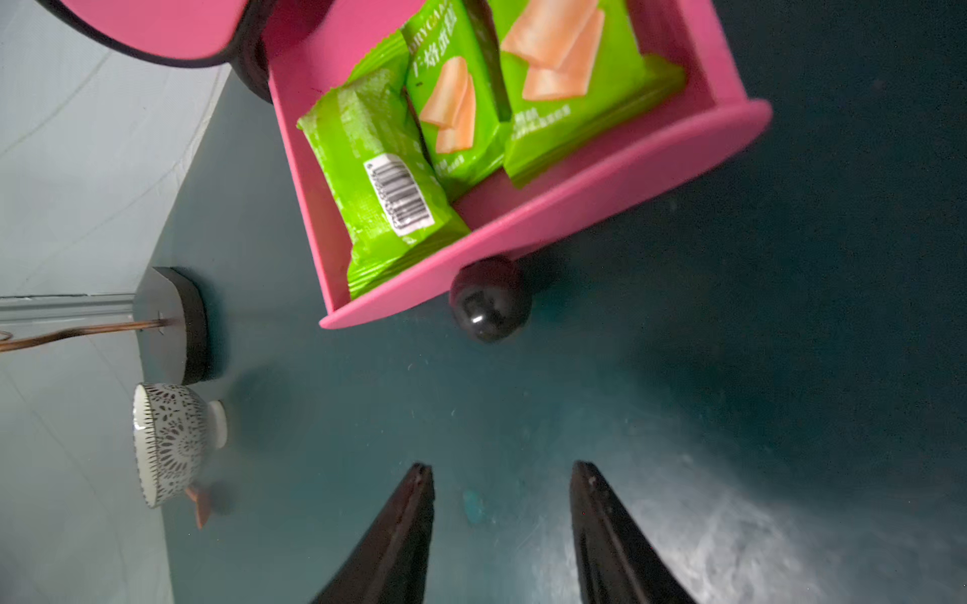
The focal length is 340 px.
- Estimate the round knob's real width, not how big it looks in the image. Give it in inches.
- Maybe 1 inch.
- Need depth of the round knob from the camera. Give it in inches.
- Looks like 5 inches.
